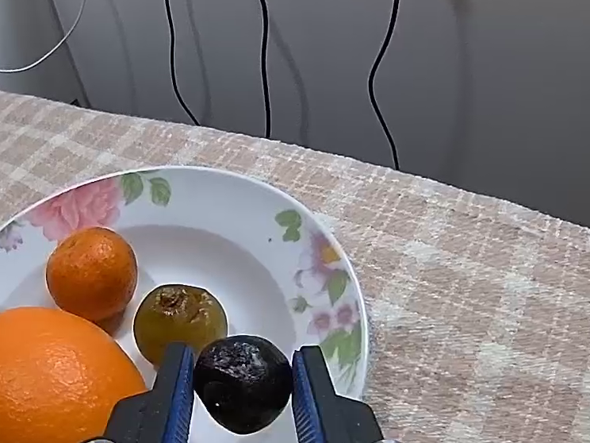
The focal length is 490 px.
How wide is the dark wrinkled fruit, for grasping purposes (inches)? A rough figure will do. Tell me briefly.

1in wide.

